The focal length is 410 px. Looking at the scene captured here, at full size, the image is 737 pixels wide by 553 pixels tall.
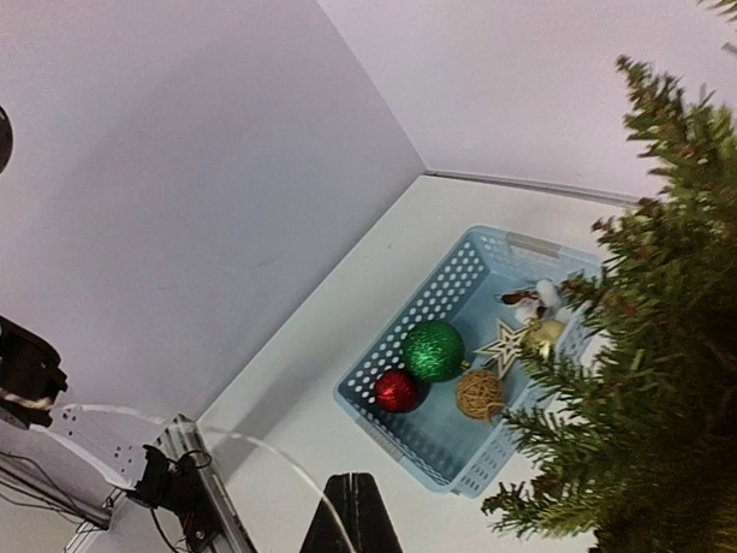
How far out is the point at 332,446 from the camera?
53.6 centimetres

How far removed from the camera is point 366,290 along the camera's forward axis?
0.729 meters

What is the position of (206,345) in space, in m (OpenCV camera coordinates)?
(-0.301, 0.128, 0.720)

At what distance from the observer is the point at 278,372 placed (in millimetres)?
707

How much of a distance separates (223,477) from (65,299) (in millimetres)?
394

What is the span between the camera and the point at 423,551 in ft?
1.219

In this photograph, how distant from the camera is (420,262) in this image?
700 millimetres

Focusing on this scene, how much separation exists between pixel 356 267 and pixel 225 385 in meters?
0.347

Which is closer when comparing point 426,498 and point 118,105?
point 426,498

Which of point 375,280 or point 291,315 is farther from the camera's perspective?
point 291,315

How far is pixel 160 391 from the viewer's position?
68.2 centimetres

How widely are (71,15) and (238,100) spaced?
1.097 feet

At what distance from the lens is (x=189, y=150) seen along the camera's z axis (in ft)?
2.044

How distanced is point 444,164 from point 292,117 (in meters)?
0.341

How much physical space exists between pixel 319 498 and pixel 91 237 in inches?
20.65

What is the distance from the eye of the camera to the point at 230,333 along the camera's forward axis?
74.3 cm

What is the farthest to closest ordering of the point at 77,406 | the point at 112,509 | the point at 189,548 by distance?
the point at 112,509, the point at 189,548, the point at 77,406

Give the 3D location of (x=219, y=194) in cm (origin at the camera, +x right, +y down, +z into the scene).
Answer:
(-25.7, -14.3, 67.3)

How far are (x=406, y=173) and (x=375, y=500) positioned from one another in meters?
0.869

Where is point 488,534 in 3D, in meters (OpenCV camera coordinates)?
(0.124, 0.260, 0.351)

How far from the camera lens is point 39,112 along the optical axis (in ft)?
1.496

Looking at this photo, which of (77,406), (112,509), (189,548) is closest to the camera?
(77,406)

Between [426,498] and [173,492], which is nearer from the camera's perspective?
[426,498]
